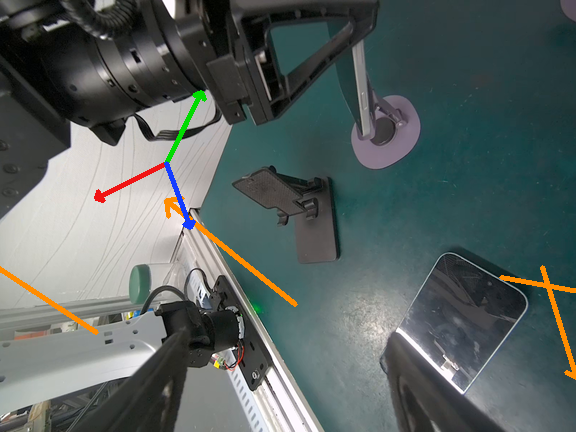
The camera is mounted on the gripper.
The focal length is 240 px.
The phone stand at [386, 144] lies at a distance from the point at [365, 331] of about 22 cm.
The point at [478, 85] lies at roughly 24 cm from the camera.
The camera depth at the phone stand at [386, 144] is 30 cm.
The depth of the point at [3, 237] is 45 cm.
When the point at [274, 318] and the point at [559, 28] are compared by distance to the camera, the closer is the point at [559, 28].
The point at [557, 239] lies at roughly 20 cm from the camera.
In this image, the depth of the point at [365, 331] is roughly 30 cm.
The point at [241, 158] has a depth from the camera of 51 cm.
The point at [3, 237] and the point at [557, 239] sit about 79 cm from each other.
